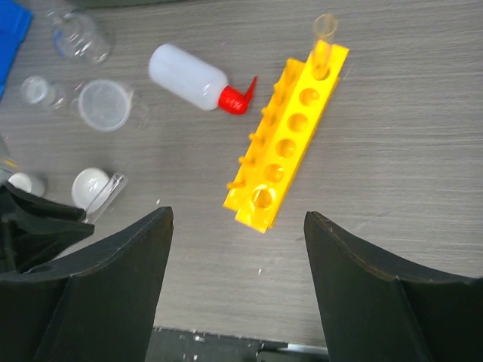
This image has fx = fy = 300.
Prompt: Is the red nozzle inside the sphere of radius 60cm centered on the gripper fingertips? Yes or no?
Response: yes

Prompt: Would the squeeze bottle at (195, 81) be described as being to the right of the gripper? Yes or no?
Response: no

